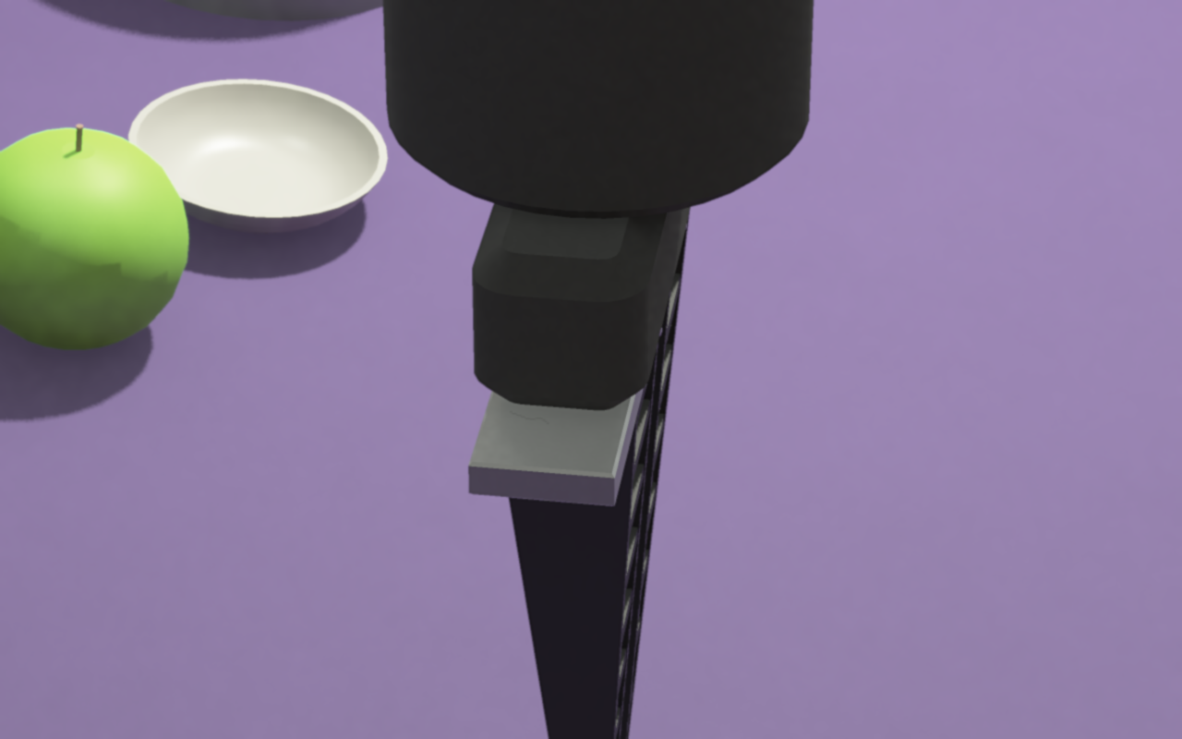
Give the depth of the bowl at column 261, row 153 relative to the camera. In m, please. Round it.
~1.4 m
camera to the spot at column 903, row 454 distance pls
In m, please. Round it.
~1.3 m
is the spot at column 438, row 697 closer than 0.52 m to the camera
no
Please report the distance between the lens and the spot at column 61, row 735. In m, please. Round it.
~1.1 m
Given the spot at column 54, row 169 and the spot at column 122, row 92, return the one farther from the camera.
the spot at column 122, row 92
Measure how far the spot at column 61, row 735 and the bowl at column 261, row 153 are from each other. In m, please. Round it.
~0.4 m
